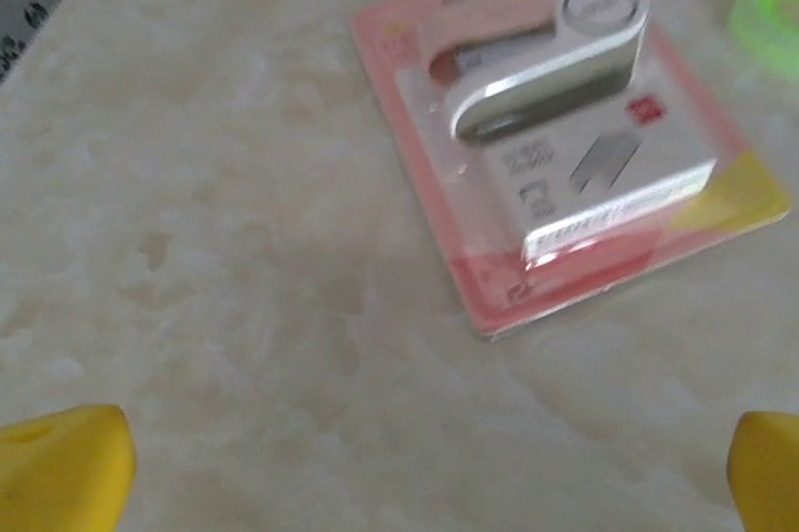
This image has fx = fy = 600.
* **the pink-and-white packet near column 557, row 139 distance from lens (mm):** 172
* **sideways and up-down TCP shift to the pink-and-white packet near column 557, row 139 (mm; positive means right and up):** [+36, +18]
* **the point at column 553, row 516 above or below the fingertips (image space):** below
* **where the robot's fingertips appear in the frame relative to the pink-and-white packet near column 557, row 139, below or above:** below
